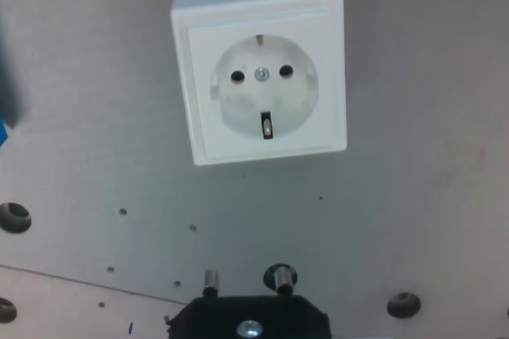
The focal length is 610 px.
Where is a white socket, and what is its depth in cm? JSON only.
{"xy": [259, 37], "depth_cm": 21.8}
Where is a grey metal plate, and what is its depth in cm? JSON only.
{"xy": [436, 207], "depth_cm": 30.6}
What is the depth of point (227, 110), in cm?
23.8
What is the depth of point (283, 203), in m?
0.304
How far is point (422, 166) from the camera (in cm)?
29.5
